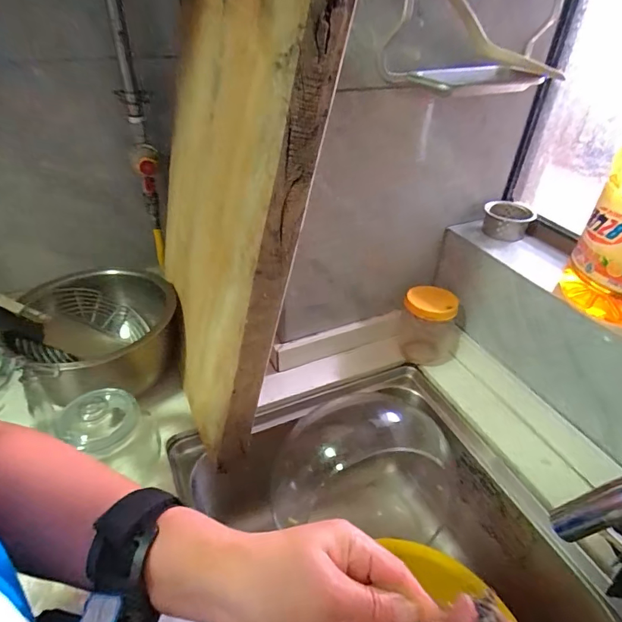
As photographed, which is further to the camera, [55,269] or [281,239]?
[55,269]

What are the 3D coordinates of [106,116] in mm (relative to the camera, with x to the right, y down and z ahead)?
(-330, -313, 686)

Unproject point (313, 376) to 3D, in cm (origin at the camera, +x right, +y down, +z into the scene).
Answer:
(0.4, 10.6, 68.5)

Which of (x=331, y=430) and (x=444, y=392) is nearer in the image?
(x=331, y=430)

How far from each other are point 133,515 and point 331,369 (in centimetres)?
46.2

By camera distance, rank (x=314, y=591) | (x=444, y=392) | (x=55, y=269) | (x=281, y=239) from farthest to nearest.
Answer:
(x=55, y=269), (x=444, y=392), (x=281, y=239), (x=314, y=591)

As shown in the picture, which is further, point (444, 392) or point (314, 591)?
point (444, 392)

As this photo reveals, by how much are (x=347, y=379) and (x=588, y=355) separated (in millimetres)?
335

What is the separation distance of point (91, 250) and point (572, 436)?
828 mm

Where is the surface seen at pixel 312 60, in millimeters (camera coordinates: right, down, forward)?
(1, -178, 303)

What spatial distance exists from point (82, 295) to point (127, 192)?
0.650 feet

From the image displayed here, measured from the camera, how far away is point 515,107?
23.81 inches

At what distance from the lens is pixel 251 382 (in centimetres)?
45.9

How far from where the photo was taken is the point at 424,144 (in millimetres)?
619

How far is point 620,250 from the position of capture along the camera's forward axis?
466mm

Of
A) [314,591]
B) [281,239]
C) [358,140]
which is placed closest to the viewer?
[314,591]

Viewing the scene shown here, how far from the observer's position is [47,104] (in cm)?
66.1

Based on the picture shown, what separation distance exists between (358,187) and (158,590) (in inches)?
22.67

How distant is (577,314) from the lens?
551 mm

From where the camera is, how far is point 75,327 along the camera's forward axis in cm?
64.4

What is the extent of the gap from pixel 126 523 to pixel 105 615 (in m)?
0.050

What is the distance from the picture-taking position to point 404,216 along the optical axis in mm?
724

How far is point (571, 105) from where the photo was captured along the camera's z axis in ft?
1.996
